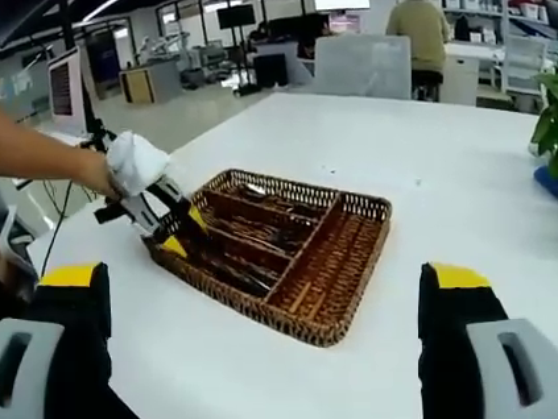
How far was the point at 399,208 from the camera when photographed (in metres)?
0.49

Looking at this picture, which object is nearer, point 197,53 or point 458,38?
point 458,38

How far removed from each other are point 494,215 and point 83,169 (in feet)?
2.24

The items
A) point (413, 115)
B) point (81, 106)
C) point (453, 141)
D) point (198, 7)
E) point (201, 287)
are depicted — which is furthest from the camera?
point (198, 7)

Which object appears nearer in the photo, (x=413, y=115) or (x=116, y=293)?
(x=116, y=293)

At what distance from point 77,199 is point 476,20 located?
6431 millimetres

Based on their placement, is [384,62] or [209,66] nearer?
[384,62]

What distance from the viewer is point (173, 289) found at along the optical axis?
40.2 cm

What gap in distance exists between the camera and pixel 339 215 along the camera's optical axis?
0.48 m

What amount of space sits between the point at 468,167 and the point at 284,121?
0.62 meters

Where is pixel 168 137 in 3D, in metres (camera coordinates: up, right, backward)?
(0.822, -1.316, -3.052)

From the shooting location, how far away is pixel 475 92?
2205mm

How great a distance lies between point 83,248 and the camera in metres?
0.48

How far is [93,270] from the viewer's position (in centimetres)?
9.1

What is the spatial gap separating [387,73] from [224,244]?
1.01 m

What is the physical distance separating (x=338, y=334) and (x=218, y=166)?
1.771 ft

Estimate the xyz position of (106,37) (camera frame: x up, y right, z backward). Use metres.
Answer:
(3.780, -4.010, -4.607)

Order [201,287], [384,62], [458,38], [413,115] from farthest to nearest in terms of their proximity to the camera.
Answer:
1. [458,38]
2. [384,62]
3. [413,115]
4. [201,287]

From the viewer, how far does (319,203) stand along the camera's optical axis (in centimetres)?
51.0

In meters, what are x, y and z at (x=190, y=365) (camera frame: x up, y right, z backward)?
(-0.203, -0.102, -0.299)

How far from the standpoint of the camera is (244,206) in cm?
50.1

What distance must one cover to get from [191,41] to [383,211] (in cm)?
645.5

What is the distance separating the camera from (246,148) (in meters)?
0.78
